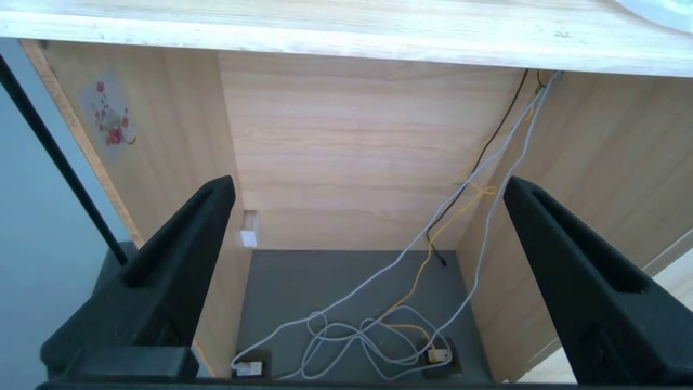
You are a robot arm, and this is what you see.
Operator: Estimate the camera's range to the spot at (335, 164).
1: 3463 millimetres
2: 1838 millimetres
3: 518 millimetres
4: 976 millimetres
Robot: 4
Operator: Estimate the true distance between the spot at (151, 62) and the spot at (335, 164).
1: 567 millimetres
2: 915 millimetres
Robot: 1
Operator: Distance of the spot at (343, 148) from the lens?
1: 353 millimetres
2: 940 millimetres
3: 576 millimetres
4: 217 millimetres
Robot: 2
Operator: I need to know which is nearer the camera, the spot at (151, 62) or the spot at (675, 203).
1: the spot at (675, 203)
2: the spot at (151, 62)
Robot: 2
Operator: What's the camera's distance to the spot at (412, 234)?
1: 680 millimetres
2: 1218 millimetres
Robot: 2
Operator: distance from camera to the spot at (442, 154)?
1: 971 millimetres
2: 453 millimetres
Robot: 1
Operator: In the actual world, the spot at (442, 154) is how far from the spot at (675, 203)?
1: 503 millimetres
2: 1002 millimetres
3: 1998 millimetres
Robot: 1
